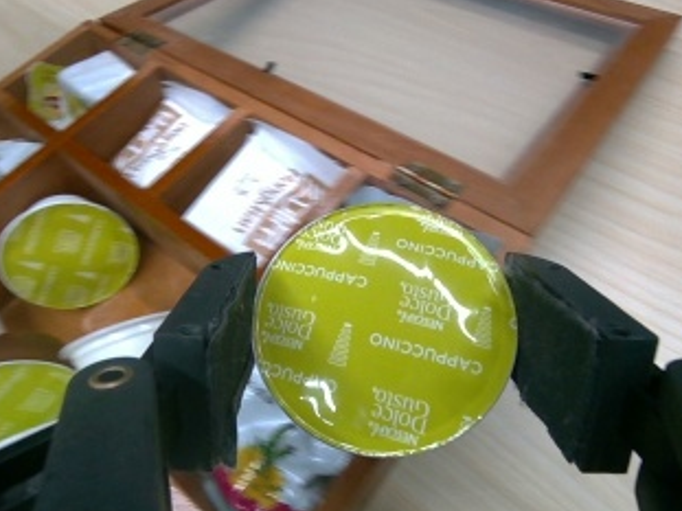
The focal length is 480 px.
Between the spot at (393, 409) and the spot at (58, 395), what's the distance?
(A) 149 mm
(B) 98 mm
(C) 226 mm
A
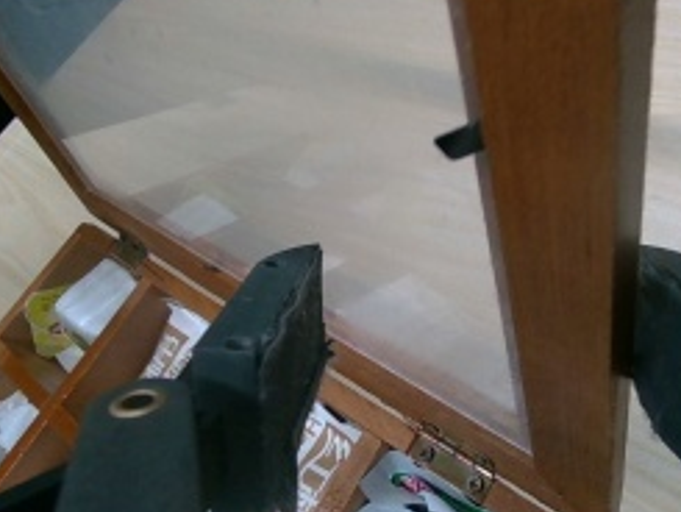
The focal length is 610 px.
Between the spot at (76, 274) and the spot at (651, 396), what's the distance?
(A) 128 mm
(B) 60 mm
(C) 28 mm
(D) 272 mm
D
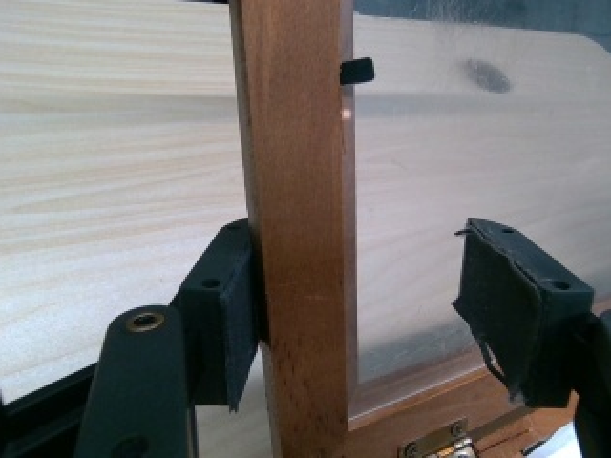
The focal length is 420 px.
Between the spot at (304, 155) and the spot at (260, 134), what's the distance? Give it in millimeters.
8 mm
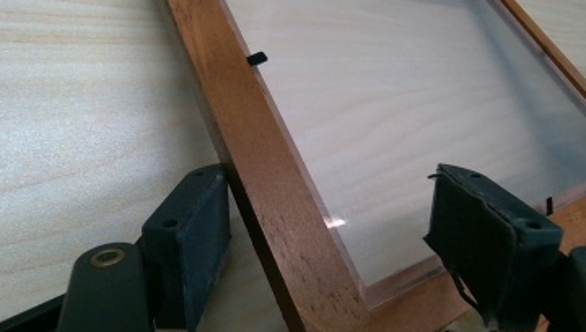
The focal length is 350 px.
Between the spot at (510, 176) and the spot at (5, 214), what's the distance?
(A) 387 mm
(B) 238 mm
B
